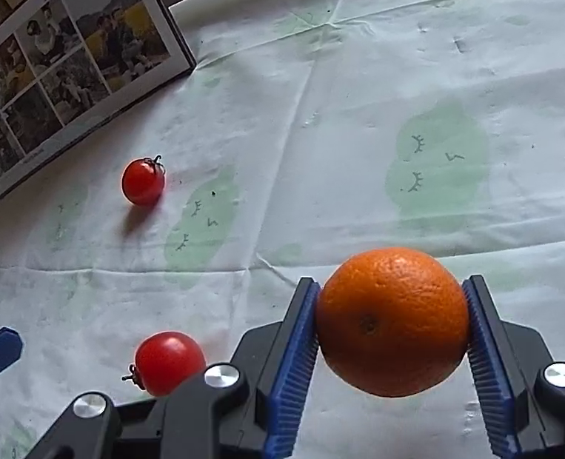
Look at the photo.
Operator: Please give distance of the orange at [392, 320] from pixel [315, 209]. Tell me briefly.
Robot: roughly 11.1cm
Operator: Please give distance of pixel [348, 7] from pixel [332, 49]. Tell me briefly.
Robot: roughly 5.5cm
Operator: Please give distance of pixel [145, 426] from pixel [445, 445]. Tell me briefly.
Robot: roughly 8.9cm
Operator: Please give distance of pixel [383, 416] from pixel [359, 400]. Tell me briefly.
Robot: roughly 1.1cm
Operator: What distance is pixel [359, 400] from the camera at? Tell me briefly.
Robot: The camera is 14.4cm from pixel [359, 400].
Operator: Estimate the camera's range to pixel [383, 416]. Tell me briefly.
Robot: Around 13.6cm.
